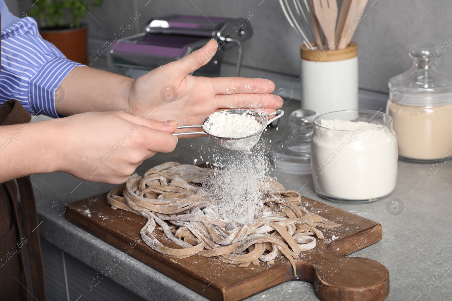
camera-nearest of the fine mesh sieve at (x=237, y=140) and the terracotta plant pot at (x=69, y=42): the fine mesh sieve
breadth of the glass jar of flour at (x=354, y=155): 10.8 cm
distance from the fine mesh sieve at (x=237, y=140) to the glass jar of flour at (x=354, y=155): 13.8 cm
